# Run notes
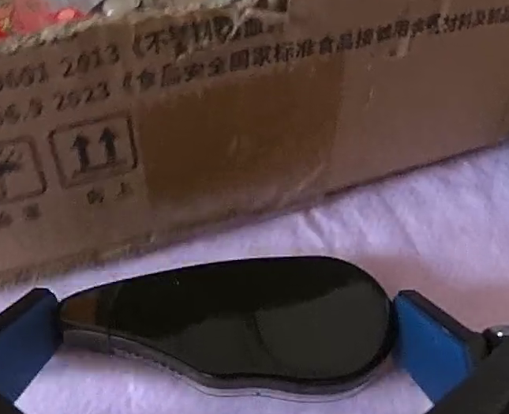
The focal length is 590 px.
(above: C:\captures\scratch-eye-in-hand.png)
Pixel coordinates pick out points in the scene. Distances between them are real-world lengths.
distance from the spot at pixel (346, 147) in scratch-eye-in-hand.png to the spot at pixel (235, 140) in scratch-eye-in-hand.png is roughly 0.037 m
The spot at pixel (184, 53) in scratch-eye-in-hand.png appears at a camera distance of 0.127 m.
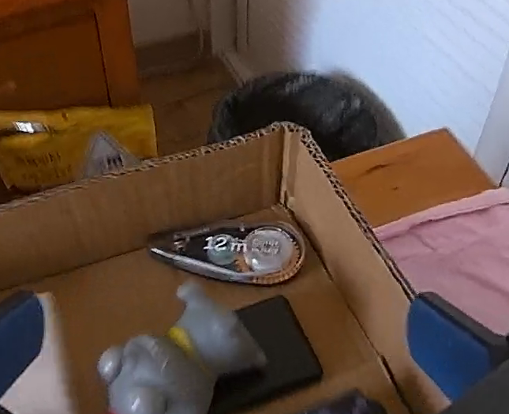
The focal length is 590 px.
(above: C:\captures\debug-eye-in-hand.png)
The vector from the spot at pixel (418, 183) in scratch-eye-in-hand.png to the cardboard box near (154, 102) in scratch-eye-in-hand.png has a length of 0.101 m.
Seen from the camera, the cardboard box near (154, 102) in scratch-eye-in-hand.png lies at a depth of 0.133 m.
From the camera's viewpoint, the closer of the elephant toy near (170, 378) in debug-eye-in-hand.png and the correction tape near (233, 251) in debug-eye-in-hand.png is the elephant toy.
